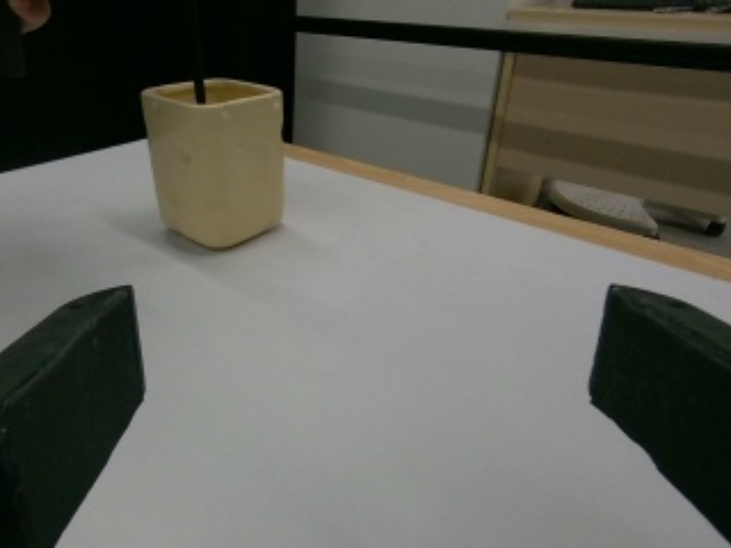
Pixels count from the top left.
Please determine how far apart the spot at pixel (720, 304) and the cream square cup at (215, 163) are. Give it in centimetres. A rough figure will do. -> 35 cm
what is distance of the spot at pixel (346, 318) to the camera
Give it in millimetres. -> 308 mm
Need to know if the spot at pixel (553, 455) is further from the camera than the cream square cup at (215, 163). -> no
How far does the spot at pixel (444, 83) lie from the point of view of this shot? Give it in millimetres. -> 1508 mm
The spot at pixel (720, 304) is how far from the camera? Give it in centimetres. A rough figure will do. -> 35 cm
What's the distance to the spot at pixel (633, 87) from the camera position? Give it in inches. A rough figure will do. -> 51 in
